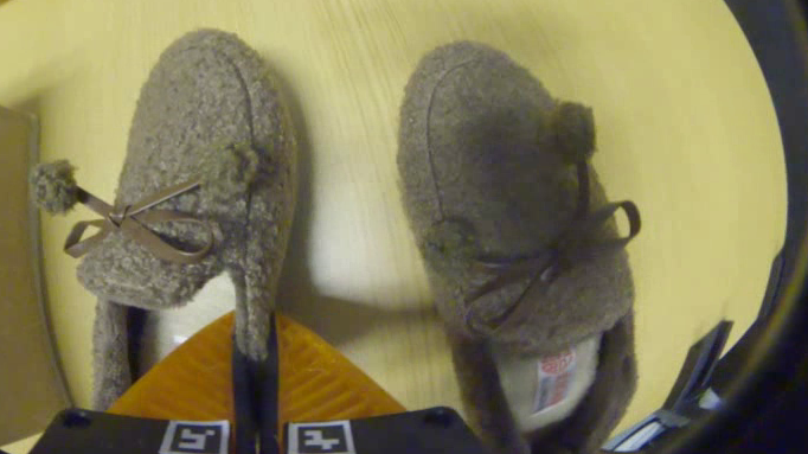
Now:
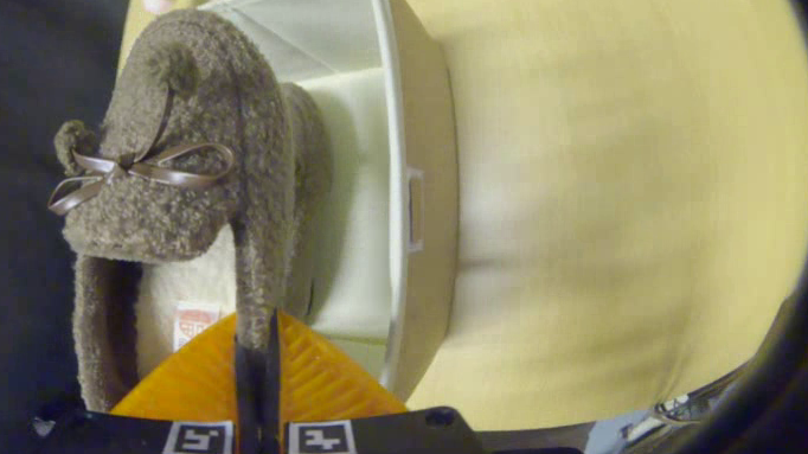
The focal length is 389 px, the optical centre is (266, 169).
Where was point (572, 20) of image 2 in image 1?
[176, 33]
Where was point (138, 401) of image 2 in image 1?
on the gripper
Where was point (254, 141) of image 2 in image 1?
moved
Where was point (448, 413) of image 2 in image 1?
on the gripper
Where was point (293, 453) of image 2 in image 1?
on the gripper
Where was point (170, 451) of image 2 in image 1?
on the gripper
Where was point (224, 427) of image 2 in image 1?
on the gripper
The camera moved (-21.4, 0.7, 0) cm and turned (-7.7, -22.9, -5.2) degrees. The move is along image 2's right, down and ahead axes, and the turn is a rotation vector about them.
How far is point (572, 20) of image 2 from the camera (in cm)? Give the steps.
Match in image 1: (176, 33)
Lens distortion: too large to triangulate
Depth by eye ~ 22.9 cm
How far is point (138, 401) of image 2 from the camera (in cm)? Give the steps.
Match in image 1: it moves with the camera, so can't triangulate
Depth by eye ~ 8.1 cm
